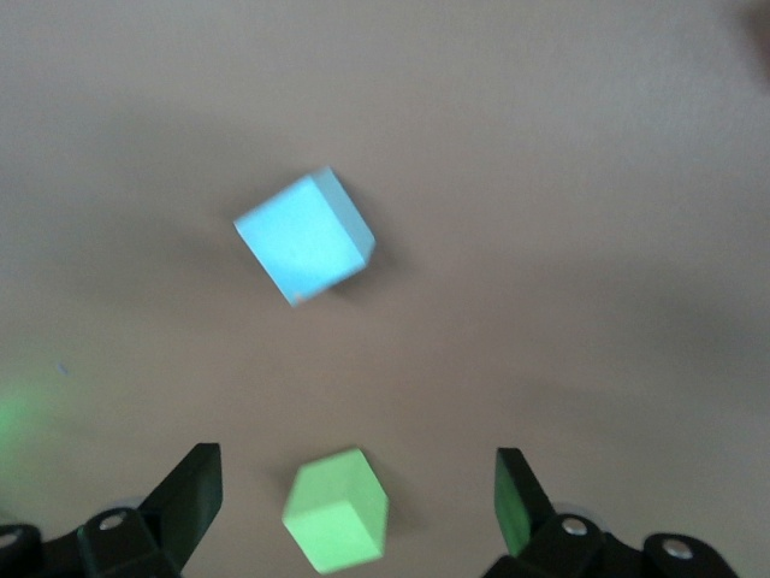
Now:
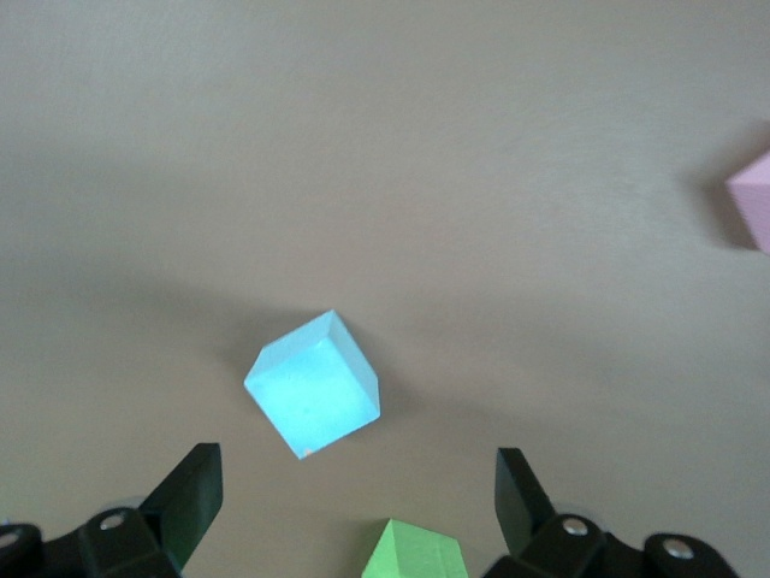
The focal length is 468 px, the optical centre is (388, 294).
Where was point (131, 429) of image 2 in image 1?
[151, 284]
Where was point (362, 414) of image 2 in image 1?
[347, 260]
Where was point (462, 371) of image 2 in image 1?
[461, 235]
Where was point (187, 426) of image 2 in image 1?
[199, 284]
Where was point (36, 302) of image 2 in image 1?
[61, 160]
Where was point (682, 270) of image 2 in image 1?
[713, 122]
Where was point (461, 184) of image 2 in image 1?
[459, 25]
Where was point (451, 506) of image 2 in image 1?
[451, 376]
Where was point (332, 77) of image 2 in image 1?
out of view
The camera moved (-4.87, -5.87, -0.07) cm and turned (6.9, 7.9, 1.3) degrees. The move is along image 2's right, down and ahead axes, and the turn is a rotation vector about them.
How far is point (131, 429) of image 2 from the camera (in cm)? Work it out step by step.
In image 1: (151, 284)
Lens distortion: small
Without the rotation = (151, 284) rotated by (-6.9, -7.9, -1.3) degrees = (62, 349)
Shift in y = 349 - 429 = -80 px
Pixels from centre = 349 - 294 = 55 px
Depth = (focal length * move down - pixels from centre * move ahead) / shift = (468 * (-5.87) - 55 * (-0.07)) / (-80) = (-2747.16 - (-3.85)) / (-80) = -2743.31 / (-80) = 34.3 cm
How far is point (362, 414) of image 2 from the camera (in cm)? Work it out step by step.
In image 1: (347, 260)
Lens distortion: small
Without the rotation = (347, 260) rotated by (-6.9, -7.9, -1.3) degrees = (281, 318)
Shift in y = 318 - 414 = -96 px
Pixels from centre = 318 - 294 = 24 px
Depth = (focal length * move down - pixels from centre * move ahead) / shift = (468 * (-5.87) - 24 * (-0.07)) / (-96) = (-2747.16 - (-1.68)) / (-96) = -2745.48 / (-96) = 28.6 cm
